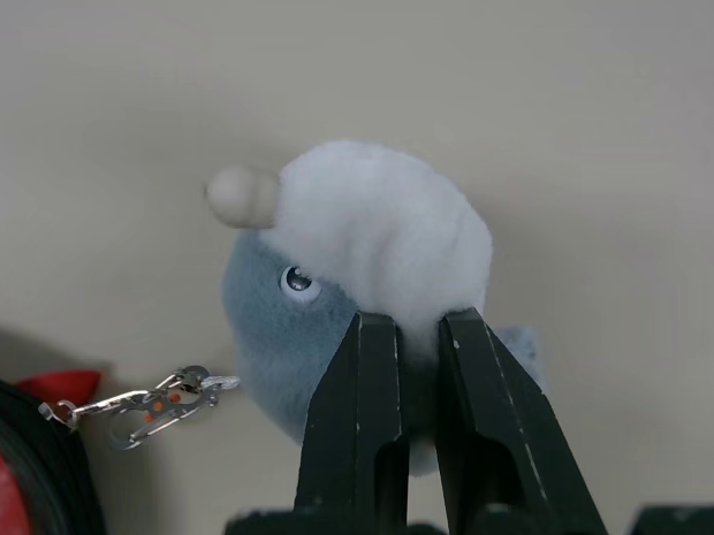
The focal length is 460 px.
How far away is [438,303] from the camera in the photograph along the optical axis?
8.3 centimetres

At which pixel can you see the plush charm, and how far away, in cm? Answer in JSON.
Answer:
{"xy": [362, 279], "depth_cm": 8.7}

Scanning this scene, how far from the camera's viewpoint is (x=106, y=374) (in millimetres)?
163

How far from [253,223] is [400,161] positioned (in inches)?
1.28

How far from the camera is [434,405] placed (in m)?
0.086

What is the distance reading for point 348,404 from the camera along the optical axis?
6.6cm

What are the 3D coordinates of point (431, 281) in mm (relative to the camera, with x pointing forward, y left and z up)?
(82, -13, -2)

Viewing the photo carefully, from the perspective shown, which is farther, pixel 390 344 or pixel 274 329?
pixel 274 329

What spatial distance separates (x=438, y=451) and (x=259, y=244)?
5.8 centimetres

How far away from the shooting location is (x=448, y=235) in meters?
0.085

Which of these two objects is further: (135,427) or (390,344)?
(135,427)

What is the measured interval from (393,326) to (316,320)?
0.079ft

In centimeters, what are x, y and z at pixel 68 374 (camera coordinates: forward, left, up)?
(15.8, 10.1, -3.8)

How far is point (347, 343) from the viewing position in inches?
3.08

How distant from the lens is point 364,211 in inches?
3.39

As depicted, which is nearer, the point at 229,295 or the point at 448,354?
the point at 448,354

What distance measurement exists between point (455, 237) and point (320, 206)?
0.026 m

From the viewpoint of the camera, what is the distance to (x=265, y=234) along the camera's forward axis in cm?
9.7
